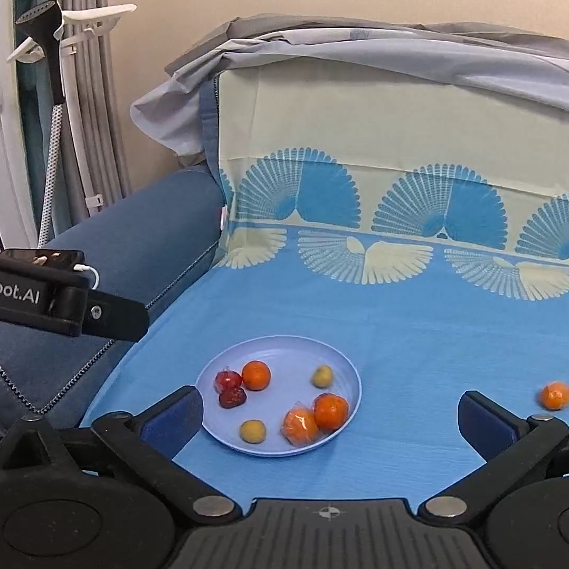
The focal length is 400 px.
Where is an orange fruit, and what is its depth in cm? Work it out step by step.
Location: (329, 408)
Opposite edges: (331, 393), (331, 430)
Apparent size = 430 − 393 = 37 px
Actual size ≈ 3.9 cm
Depth = focal length × actual size ÷ apparent size = 400 × 3.9 ÷ 37 = 42.2 cm
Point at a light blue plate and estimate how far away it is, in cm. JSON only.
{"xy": [291, 358], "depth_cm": 52.3}
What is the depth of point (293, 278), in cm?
72.3
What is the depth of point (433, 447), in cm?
40.0
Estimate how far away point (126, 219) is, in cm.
60.4
